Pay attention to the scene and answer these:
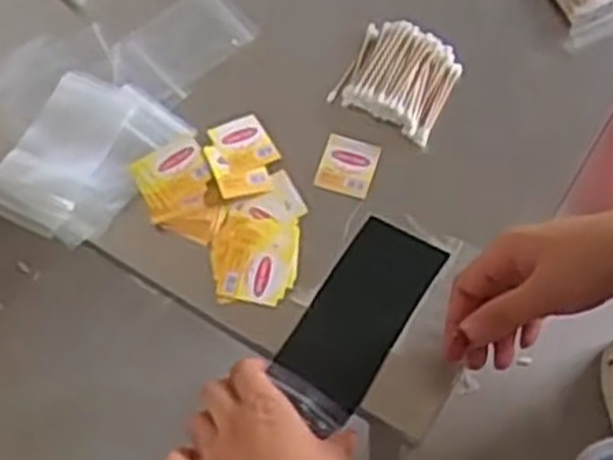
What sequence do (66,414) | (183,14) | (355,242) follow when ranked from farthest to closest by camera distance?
1. (66,414)
2. (183,14)
3. (355,242)

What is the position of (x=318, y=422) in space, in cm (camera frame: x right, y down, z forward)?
(0.8, 12.2, 61.3)

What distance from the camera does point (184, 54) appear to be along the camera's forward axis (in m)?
0.726

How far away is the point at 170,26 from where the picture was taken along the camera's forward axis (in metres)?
0.732

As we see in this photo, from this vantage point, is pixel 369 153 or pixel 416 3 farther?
pixel 416 3

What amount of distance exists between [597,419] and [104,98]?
0.627 metres

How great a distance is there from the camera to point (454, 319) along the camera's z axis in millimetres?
571

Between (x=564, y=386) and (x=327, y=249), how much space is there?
460 millimetres

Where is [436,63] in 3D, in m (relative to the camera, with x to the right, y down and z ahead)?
(0.094, -0.120, 0.686)

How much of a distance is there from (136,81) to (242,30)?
88mm

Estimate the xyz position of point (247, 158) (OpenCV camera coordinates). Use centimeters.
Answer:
(-4.2, -5.1, 68.2)

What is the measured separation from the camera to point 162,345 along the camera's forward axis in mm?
1070

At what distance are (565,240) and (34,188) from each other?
1.227ft

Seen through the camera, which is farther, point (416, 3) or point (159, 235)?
point (416, 3)

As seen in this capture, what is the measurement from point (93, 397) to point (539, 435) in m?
0.495

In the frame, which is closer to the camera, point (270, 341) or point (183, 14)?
point (270, 341)

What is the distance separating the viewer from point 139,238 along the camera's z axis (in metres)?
0.674

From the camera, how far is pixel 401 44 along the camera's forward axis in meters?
0.687

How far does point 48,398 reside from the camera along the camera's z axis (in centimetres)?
110.6

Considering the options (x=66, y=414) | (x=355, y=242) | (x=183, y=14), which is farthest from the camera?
(x=66, y=414)

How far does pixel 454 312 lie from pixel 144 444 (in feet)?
1.928

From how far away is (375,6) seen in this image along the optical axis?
78.4 centimetres

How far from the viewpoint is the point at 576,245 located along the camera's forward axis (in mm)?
511
